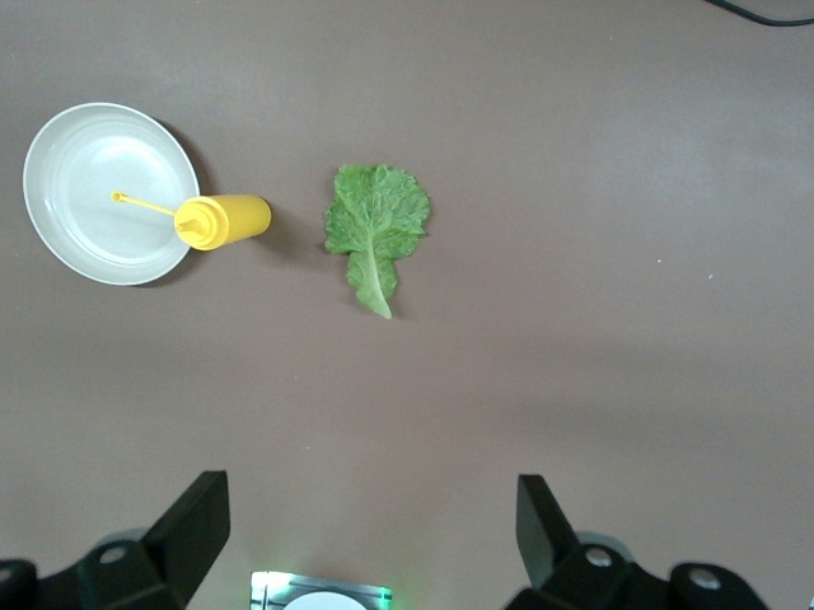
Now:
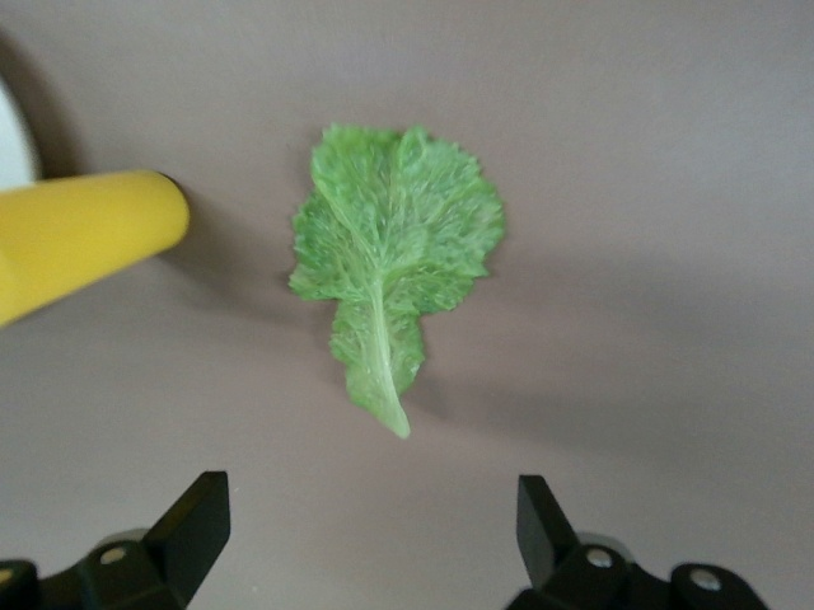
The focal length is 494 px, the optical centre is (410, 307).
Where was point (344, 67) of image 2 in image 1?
[346, 138]
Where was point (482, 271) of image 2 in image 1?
[421, 231]
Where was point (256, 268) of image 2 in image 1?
[306, 241]
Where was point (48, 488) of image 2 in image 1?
[185, 385]
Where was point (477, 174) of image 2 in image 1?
[414, 184]
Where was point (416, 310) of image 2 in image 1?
[390, 255]
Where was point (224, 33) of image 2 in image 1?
[289, 127]
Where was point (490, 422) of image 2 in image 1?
[437, 319]
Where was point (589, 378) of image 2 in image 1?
[486, 288]
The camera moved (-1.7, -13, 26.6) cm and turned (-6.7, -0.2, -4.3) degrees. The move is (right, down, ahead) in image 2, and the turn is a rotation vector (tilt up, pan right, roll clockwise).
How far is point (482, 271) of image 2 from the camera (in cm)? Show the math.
In image 1: (421, 231)
Lens distortion: small
Corrected for the turn = (421, 231) rotated by (6.7, 0.2, 4.3) degrees = (431, 172)
Disparity in y = 172 - 271 = -99 px
Pixels from centre = 172 - 307 = -135 px
Depth = (focal length · move down - pixels from centre · move ahead) / disparity = (494 · (-13) - (-135) · 26.6) / (-99) = (-6422 - (-3591)) / (-99) = -2831 / (-99) = 28.6 cm
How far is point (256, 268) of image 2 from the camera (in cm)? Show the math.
In image 1: (306, 241)
Lens distortion: small
Corrected for the turn = (306, 241) rotated by (6.7, 0.2, 4.3) degrees = (313, 173)
Disparity in y = 173 - 268 = -95 px
Pixels from centre = 173 - 307 = -134 px
Depth = (focal length · move down - pixels from centre · move ahead) / disparity = (494 · (-13) - (-134) · 26.6) / (-95) = (-6422 - (-3564.4)) / (-95) = -2857.6 / (-95) = 30.1 cm
